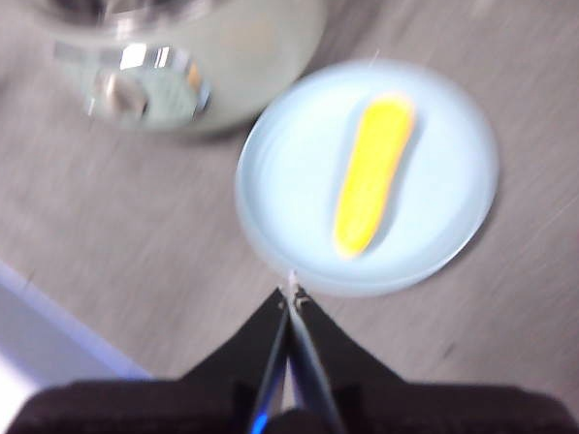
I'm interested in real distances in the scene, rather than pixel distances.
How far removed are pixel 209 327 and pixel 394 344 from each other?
0.453 feet

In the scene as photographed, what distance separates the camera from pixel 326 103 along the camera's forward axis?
1.309 feet

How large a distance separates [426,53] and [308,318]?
38.3cm

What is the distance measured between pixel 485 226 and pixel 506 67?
162 mm

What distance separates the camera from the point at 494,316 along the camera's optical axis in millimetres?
309

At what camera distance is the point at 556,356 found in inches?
11.47

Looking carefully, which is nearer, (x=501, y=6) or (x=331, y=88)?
(x=331, y=88)

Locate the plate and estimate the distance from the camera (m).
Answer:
(282,189), 0.375 m

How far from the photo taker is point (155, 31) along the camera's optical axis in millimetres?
294

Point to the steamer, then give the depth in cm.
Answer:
(225, 50), 32.0 cm

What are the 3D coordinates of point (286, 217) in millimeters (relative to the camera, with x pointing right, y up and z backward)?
(-2, 0, -363)

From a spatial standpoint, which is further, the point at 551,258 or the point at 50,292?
the point at 50,292

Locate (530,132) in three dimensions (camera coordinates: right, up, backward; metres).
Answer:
(0.201, 0.071, -0.366)

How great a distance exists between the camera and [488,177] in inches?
13.04

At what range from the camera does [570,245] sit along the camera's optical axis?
322 millimetres

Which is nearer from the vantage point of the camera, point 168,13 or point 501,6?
point 168,13

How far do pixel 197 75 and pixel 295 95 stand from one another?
0.328 feet

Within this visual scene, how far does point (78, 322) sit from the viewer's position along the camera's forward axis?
35.7cm

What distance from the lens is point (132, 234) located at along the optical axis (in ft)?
1.260

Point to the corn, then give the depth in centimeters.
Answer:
(371,175), 32.8 centimeters
